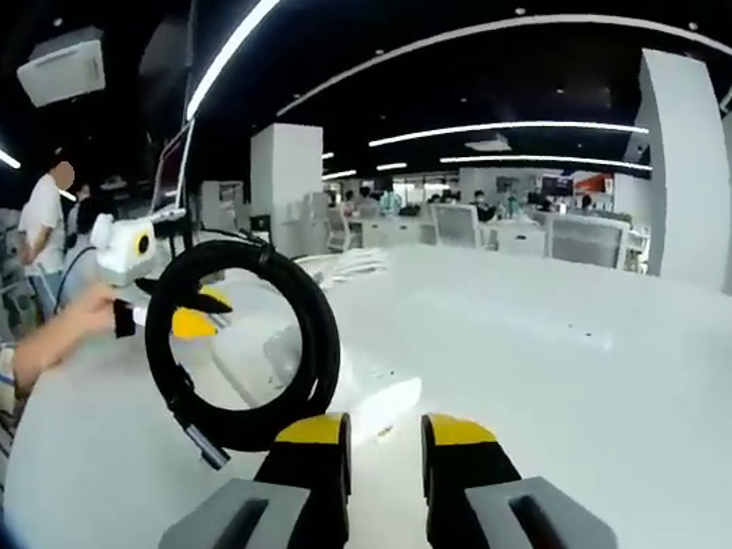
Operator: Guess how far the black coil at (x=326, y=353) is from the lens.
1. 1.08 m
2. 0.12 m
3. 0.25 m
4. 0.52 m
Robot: 2.
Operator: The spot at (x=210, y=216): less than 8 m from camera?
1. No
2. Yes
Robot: 2.
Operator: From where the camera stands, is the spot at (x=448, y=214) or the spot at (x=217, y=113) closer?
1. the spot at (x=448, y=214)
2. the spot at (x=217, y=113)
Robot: 1.
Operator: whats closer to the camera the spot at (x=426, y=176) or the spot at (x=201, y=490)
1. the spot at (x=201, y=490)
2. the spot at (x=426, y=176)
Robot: 1.
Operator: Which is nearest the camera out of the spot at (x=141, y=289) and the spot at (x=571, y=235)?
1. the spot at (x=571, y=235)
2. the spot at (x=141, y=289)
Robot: 2.
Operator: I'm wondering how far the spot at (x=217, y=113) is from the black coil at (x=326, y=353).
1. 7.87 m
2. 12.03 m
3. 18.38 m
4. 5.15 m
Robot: 4.
